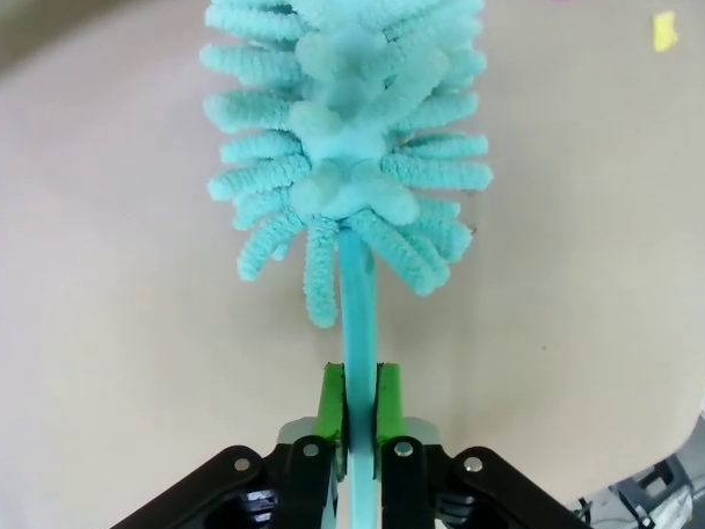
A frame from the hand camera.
How much farther the surface at (150, 218) is than the surface at (532, 526) from the camera: 0.120 metres.
Looking at the surface at (9, 299) and the surface at (675, 440), the camera sits closer to the surface at (9, 299).
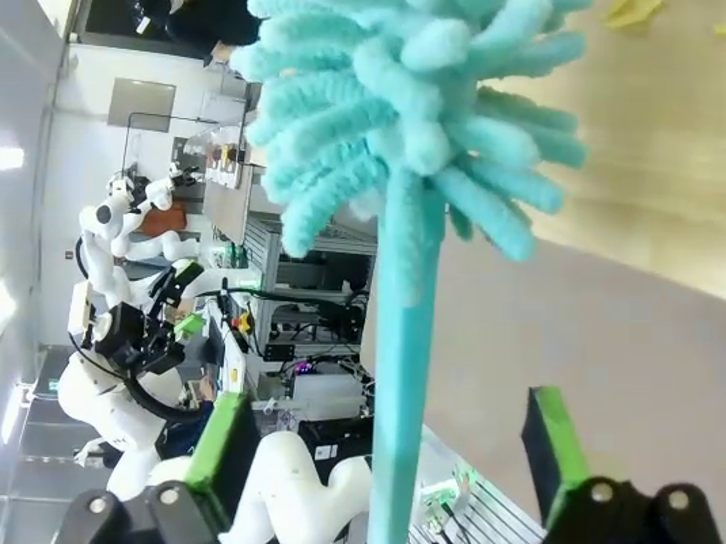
How much farther the surface at (368, 442) is than the surface at (597, 531) from the camera: 2.299 metres.
Looking at the surface at (243, 133) and the surface at (30, 282), the camera sits closer to the surface at (243, 133).
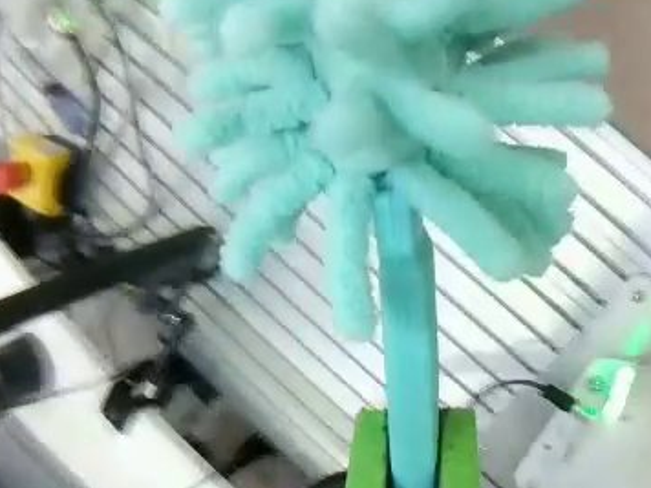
How much farther the surface at (105, 309) is than the surface at (419, 390) from the camera: 0.627 metres.
Looking at the surface at (567, 114) and the surface at (132, 134), the camera sits closer to the surface at (567, 114).
